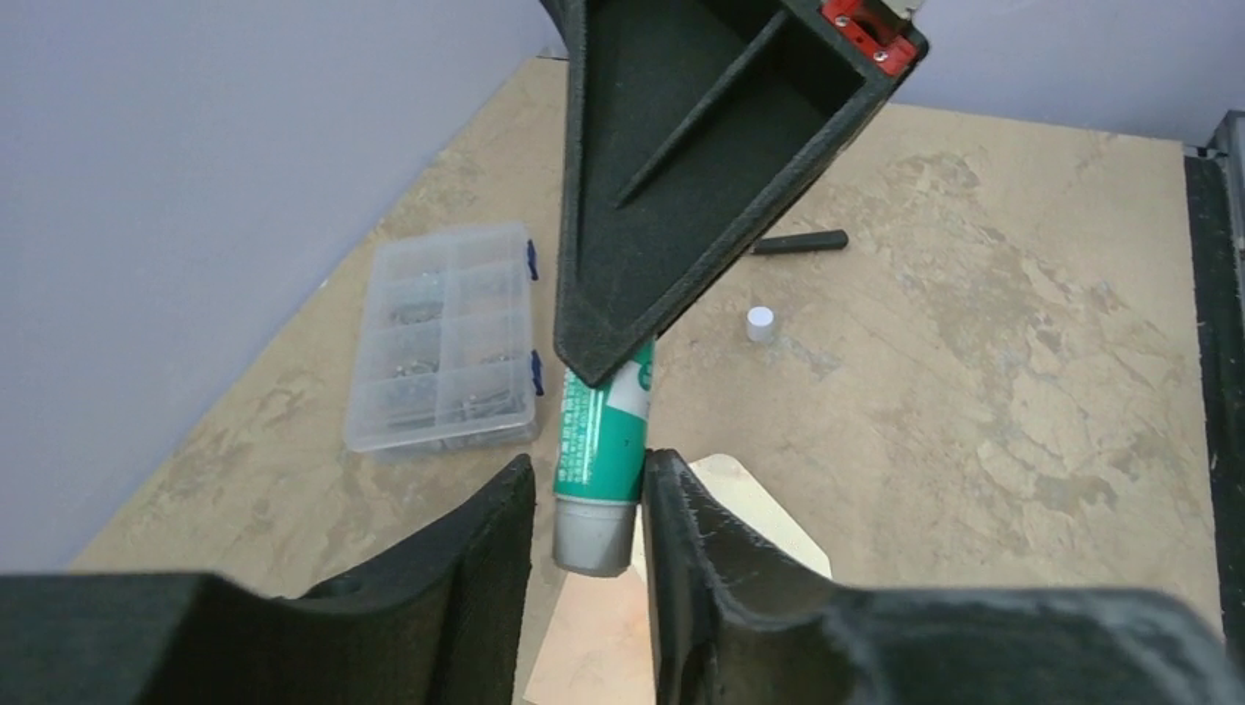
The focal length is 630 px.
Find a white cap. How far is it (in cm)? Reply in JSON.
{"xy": [758, 315], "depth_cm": 48.7}
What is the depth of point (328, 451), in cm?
47.9
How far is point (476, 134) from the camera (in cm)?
70.9
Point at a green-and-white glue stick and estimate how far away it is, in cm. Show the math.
Position in the image: (607, 410)
Endpoints: (588, 574), (608, 382)
Apparent size = sqrt((608 - 588)^2 + (574 - 382)^2) = 193 px
Actual size ≈ 3.9 cm
Distance = focal length * actual size / apparent size = 630 * 3.9 / 193 = 12.7 cm
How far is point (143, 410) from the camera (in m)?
0.48
